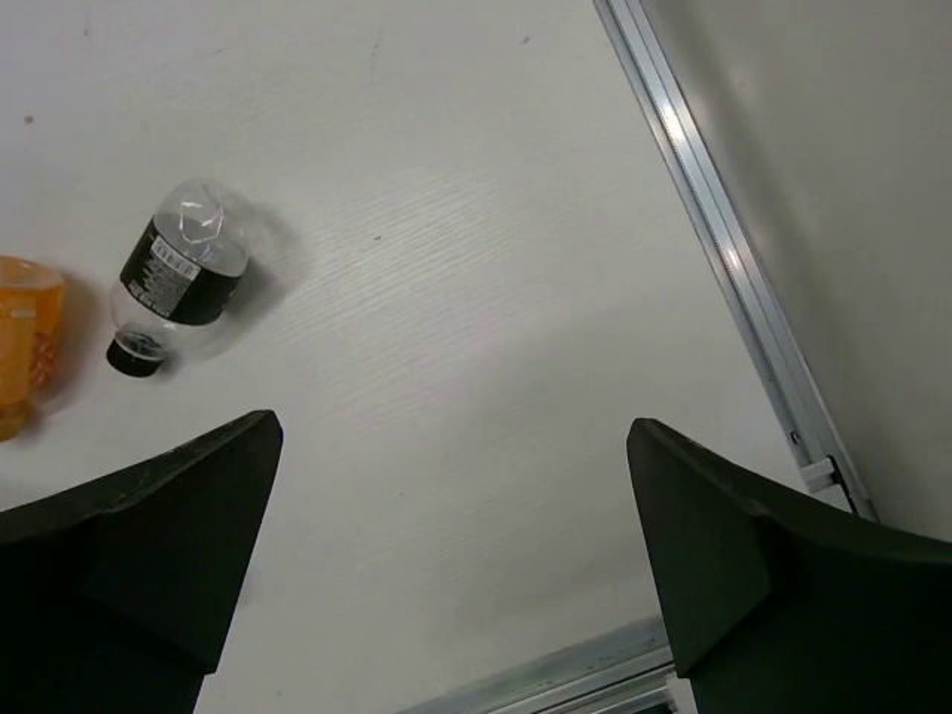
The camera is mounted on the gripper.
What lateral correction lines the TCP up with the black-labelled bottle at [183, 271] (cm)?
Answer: Left 16.6 centimeters.
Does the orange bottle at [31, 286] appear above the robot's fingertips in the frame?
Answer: Yes.
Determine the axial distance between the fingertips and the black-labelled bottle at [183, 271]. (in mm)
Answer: 173 millimeters.
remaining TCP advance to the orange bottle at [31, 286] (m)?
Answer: 0.181 meters.
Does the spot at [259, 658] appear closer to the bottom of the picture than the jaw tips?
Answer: Yes.
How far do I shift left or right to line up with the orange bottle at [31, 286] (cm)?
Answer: Left 27.1 centimeters.
